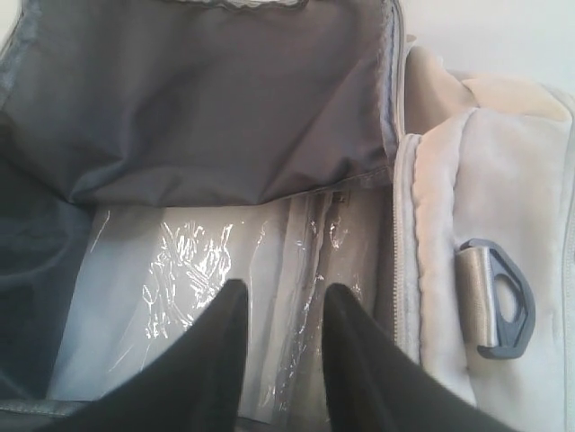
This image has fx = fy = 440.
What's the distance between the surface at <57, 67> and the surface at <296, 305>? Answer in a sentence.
A string stretched from the surface at <57, 67> to the surface at <296, 305> would measure 0.251 m.
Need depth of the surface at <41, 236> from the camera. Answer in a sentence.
Along the camera's viewing axis, the surface at <41, 236> is 0.334 m out.
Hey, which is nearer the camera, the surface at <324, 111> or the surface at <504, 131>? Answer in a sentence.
Measured from the camera, the closer of the surface at <324, 111> and the surface at <504, 131> is the surface at <504, 131>.
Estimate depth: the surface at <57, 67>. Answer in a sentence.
Looking through the camera, the surface at <57, 67> is about 0.338 m away.
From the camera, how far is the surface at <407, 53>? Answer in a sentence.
In camera coordinates, the surface at <407, 53> has a depth of 0.310 m.
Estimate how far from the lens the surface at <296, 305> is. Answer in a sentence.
The range from the camera to the surface at <296, 305> is 0.305 m.
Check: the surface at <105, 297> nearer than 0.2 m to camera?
no
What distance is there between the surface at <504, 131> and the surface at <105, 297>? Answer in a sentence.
Taking depth into account, the surface at <504, 131> and the surface at <105, 297> are 0.289 m apart.
